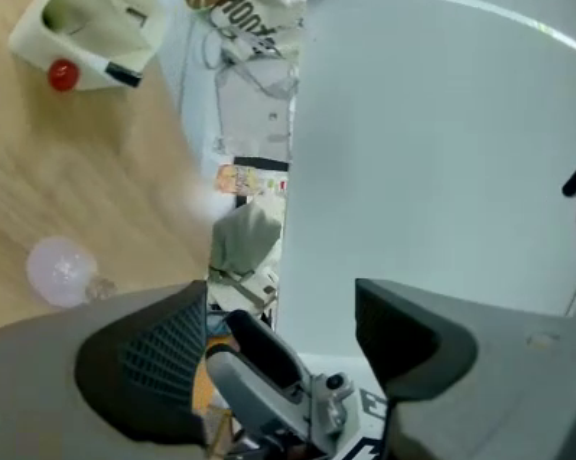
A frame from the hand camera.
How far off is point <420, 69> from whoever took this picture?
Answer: 623 mm
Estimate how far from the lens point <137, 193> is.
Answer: 328 mm
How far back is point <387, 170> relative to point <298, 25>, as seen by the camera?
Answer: 235 mm
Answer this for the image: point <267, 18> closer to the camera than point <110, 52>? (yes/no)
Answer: no
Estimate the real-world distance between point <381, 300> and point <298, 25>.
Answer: 840 mm
